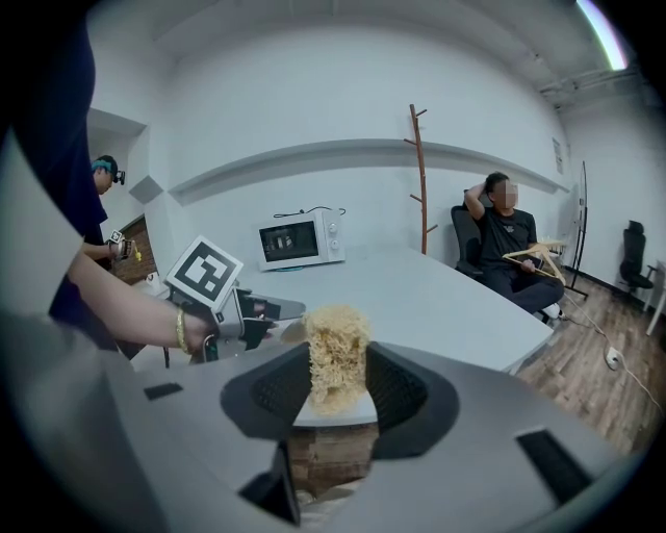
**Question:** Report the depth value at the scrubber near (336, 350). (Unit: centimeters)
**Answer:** About 10.2 cm.

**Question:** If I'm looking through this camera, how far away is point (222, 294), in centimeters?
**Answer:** About 14.8 cm.

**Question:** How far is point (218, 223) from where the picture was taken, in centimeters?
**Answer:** About 109.3 cm.

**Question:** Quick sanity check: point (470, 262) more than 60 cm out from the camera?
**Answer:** Yes.

